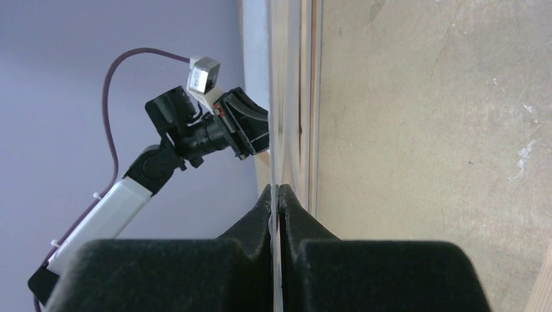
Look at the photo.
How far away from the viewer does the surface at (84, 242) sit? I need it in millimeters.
430mm.
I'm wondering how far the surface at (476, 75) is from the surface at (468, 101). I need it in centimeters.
1.8cm.
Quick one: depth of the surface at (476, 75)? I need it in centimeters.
19.7cm.
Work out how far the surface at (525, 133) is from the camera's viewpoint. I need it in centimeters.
17.4cm.
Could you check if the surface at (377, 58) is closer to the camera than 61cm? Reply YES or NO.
YES.
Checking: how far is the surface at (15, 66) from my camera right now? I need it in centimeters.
64.3cm.
